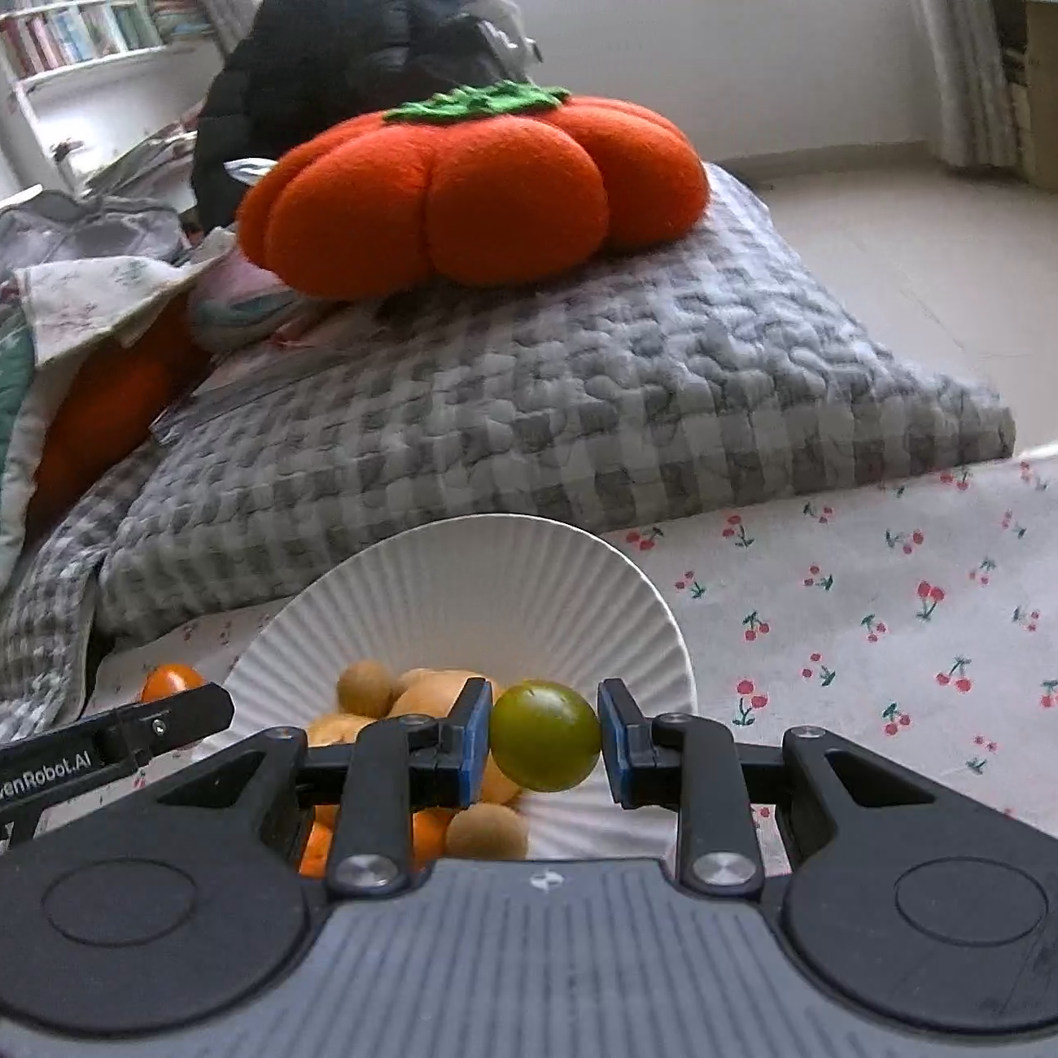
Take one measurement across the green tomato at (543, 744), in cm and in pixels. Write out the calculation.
Real size ≈ 2.5 cm
Edges: (539, 791), (549, 682)
Apparent size = sqrt((549 - 539)^2 + (791 - 682)^2) = 109 px
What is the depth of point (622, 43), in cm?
147.2
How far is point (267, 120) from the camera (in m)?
0.812
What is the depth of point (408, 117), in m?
0.350
